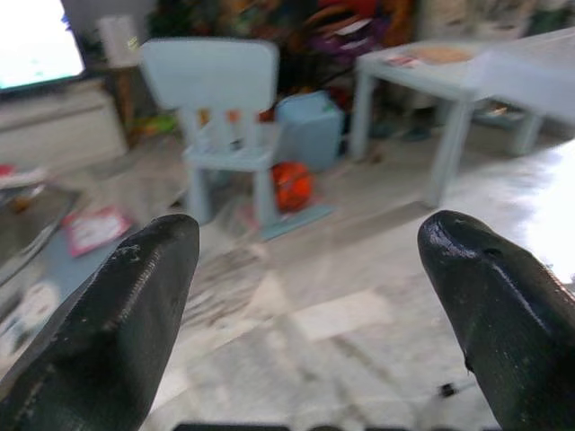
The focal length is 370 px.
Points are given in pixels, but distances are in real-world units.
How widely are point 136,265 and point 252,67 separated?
0.967 m

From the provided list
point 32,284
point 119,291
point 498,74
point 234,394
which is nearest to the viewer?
point 119,291

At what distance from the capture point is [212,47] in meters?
0.933

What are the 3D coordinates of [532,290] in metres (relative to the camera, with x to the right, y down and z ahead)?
(0.042, 0.013, 0.063)

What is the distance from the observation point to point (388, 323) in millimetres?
1007

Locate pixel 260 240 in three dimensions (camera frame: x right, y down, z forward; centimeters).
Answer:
(-10.3, 8.7, 127.3)

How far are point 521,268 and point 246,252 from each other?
1.182 metres

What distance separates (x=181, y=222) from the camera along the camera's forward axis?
0.093 meters

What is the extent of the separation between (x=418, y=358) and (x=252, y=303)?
469mm

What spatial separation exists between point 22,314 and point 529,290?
1.207 m

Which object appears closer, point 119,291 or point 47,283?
point 119,291

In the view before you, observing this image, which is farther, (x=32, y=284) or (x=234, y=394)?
(x=32, y=284)

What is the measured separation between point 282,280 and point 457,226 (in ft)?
3.508

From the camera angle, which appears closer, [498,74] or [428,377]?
[498,74]

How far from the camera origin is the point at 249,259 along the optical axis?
1.206 m

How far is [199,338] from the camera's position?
3.226ft

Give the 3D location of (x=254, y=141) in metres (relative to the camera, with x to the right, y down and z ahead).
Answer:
(-0.107, -0.227, 1.123)

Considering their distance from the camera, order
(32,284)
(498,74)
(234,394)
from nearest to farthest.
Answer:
1. (498,74)
2. (234,394)
3. (32,284)

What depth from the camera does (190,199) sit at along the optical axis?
4.250 ft

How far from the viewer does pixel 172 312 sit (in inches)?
3.23

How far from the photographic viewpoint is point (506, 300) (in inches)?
2.61

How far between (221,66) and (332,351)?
802 mm

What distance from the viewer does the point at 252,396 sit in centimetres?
86.7
